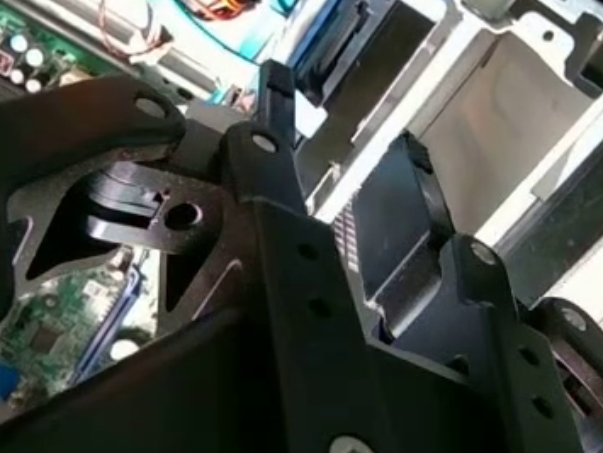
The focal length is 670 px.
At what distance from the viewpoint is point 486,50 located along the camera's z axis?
1.098ft

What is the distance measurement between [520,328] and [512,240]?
0.323 ft

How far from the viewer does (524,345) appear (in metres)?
0.100

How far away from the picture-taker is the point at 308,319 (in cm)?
8.1

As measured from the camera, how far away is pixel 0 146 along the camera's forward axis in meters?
0.084

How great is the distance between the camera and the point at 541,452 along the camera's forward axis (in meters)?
0.081

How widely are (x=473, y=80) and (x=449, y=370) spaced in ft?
0.858

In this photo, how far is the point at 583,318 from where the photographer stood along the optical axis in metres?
0.126

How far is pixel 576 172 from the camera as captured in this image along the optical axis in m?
0.186

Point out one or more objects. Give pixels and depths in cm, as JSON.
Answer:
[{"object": "blue carrier", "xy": [349, 36], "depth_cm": 18.7}]

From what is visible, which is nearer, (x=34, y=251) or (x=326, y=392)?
(x=326, y=392)

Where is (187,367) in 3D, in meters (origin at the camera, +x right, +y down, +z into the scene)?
(-0.013, 0.016, 0.076)

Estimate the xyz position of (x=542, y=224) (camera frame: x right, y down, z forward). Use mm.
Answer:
(69, -1, 193)

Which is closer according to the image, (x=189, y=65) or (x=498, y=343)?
(x=498, y=343)

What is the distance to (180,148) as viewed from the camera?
0.110 metres

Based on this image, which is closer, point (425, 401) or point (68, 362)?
point (425, 401)
